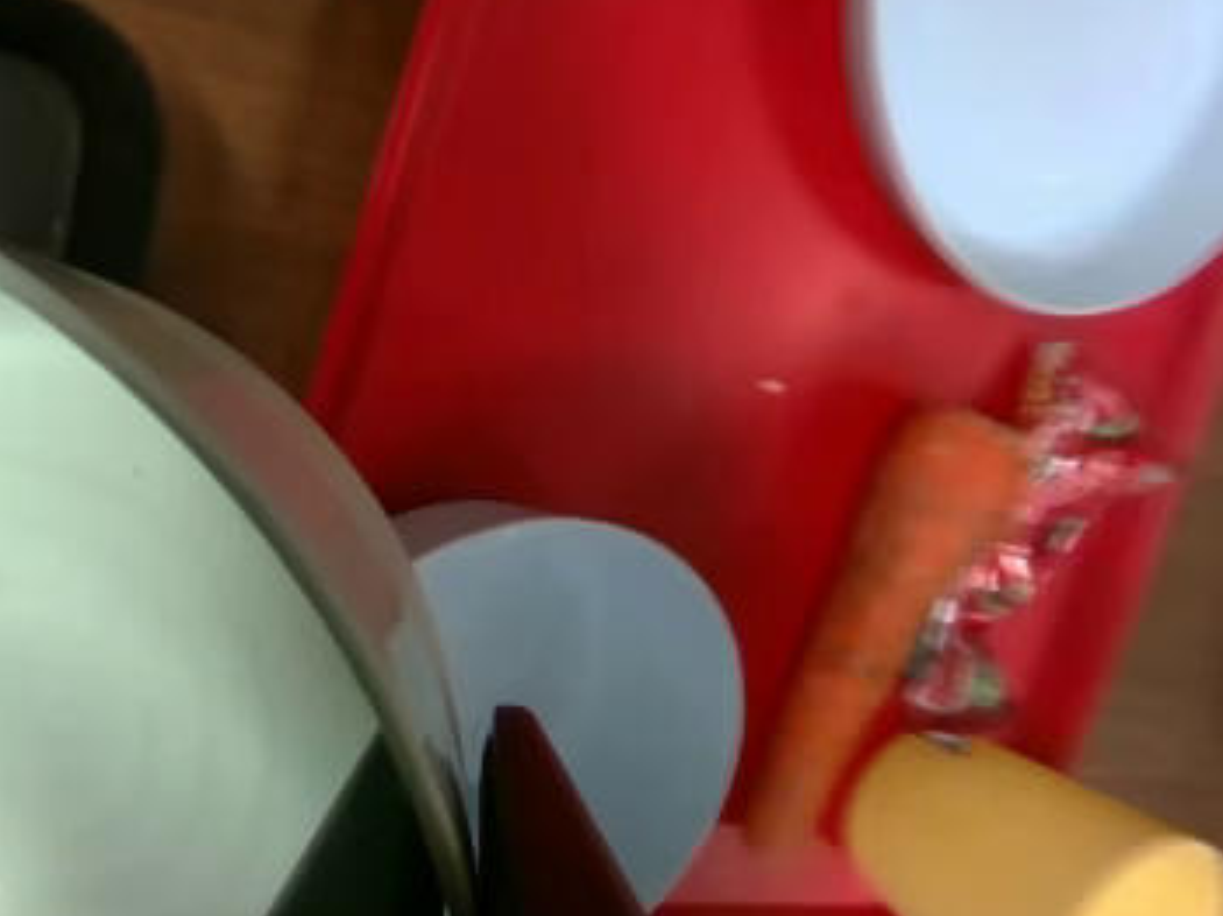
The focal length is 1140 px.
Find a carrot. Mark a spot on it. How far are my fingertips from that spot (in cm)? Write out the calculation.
Where the fingertips would meet: at (458, 761), depth ≈ 9.5 cm
Carrot: at (952, 466), depth ≈ 30.3 cm
Forward = object depth − fingertip depth = 30.3 − 9.5 = 20.8 cm
Right of the fingertips ≈ 13.0 cm
Down from the fingertips ≈ -0.5 cm
Total distance = √(forward² + right² + down²) = √(20.8² + 13.0² + (-0.5)²) = 24.5 cm
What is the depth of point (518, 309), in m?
0.277
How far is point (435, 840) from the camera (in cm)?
7.0
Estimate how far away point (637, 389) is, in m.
0.296
